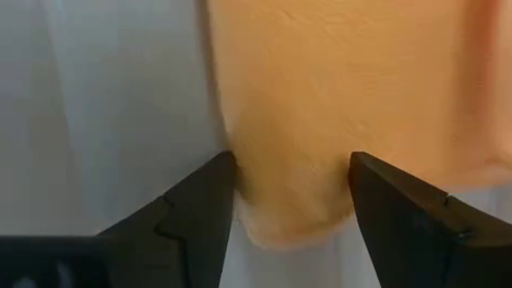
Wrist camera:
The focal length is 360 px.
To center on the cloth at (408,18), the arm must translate right.
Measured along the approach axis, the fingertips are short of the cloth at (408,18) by 3.1 centimetres.
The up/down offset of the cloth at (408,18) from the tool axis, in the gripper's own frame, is 4.0 centimetres up.
